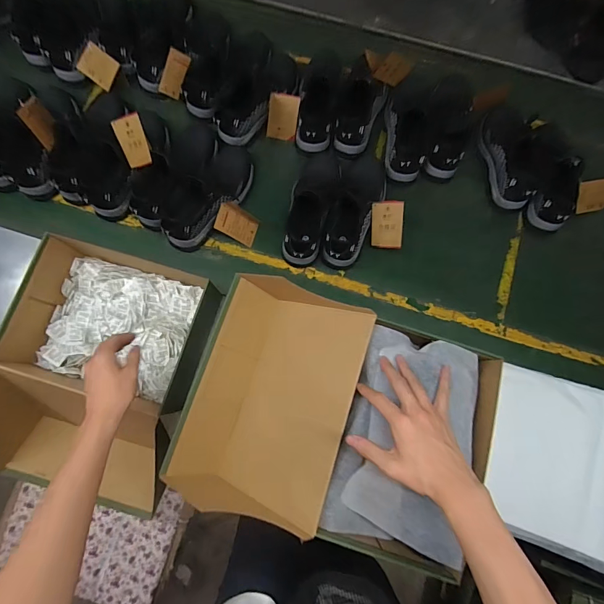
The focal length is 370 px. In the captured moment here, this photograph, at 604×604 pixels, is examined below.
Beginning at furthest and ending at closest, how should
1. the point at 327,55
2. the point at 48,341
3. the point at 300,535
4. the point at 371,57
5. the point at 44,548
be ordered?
the point at 327,55, the point at 371,57, the point at 48,341, the point at 300,535, the point at 44,548

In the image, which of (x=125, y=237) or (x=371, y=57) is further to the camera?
(x=125, y=237)

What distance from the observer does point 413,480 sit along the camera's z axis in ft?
1.39

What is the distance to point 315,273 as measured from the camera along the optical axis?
2.785ft

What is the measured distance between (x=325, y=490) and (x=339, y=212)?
53.9cm

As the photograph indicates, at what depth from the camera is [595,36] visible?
893 mm

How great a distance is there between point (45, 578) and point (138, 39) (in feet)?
3.48

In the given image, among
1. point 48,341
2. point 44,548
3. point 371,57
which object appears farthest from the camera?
point 371,57

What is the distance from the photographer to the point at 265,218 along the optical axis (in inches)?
37.14

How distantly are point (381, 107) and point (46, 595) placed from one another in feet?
3.42

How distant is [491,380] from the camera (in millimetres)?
545

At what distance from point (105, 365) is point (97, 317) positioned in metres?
0.29

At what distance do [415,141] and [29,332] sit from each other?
0.90 m

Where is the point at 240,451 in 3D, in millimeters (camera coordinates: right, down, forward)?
(-92, 225, 549)

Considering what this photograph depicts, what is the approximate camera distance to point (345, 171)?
84.4 centimetres

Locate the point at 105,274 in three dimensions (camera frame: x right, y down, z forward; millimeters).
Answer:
(-409, -57, 762)

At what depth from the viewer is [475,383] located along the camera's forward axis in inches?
22.40

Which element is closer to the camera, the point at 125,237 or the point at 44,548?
the point at 44,548

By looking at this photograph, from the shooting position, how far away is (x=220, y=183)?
2.739 ft

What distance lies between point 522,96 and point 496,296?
46.4 centimetres

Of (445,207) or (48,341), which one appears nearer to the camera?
(48,341)

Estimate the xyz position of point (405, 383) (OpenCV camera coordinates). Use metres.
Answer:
(0.139, 0.110, 0.491)

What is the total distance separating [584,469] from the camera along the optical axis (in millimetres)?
725
